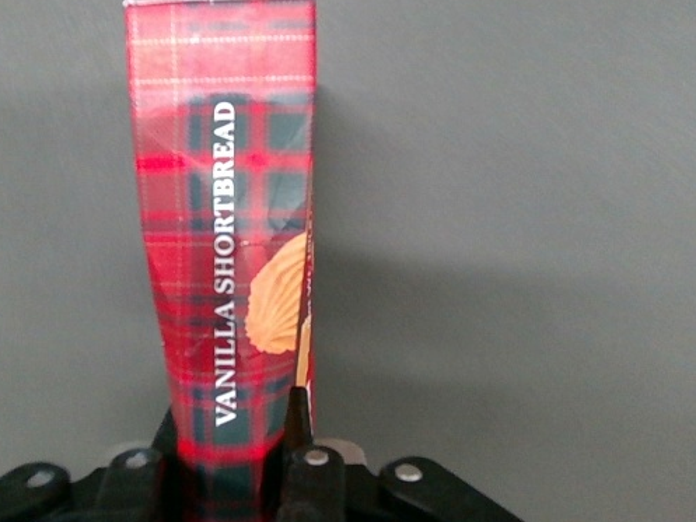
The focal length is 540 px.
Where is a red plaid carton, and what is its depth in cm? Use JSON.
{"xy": [220, 63], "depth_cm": 11.0}
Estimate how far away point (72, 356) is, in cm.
24.8
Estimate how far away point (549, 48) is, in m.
0.228
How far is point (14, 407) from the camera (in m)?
0.252
